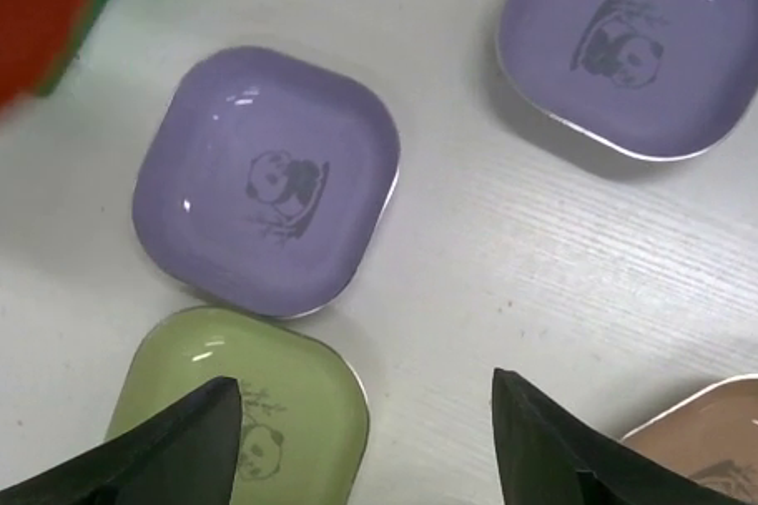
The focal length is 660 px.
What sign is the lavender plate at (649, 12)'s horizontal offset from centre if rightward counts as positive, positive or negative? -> Positive
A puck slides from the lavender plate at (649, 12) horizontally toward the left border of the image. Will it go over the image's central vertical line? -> Yes
